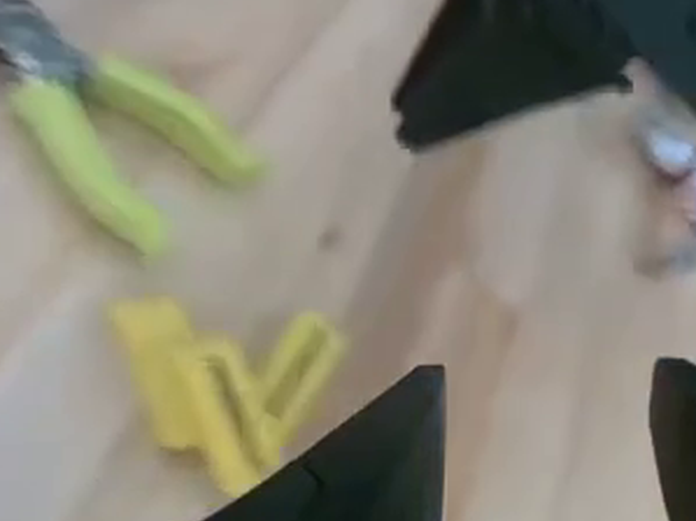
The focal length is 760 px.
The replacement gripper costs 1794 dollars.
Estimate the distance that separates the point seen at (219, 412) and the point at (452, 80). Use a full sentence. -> Going straight from the point seen at (219, 412) to the point at (452, 80) covers 13.2 centimetres.
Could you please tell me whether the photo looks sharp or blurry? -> It looks blurry.
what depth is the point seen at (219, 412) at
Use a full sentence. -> The depth of the point seen at (219, 412) is 25.7 centimetres.
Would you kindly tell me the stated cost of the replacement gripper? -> 1794 dollars
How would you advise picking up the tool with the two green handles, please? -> Please grip it firmly by one or both of its green handles, keeping clear of the metal end.
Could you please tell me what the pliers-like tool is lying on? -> It is lying on a pale, wood-like surface.
